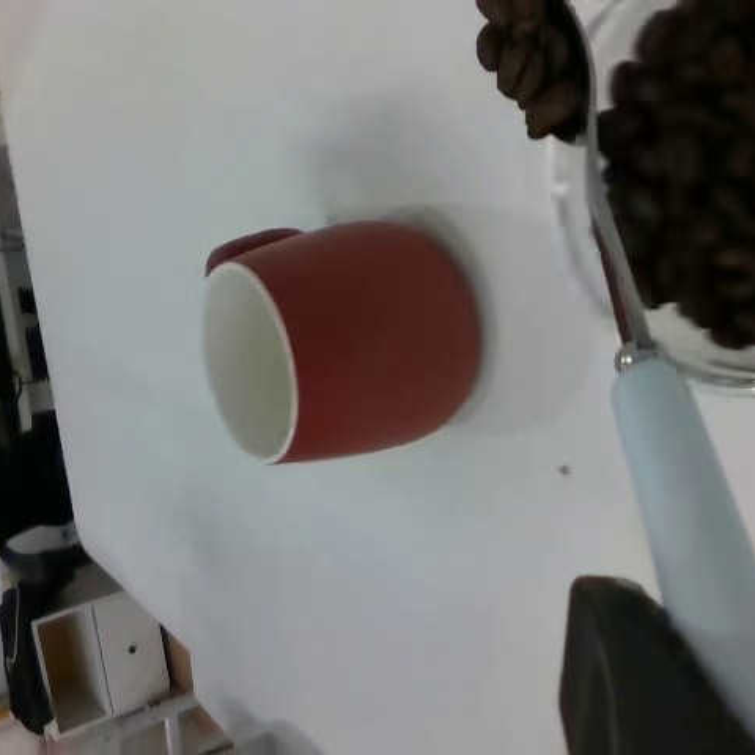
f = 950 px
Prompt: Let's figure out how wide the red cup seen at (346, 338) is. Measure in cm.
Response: 11.1 centimetres

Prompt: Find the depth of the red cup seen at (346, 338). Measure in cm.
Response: 33.7 centimetres

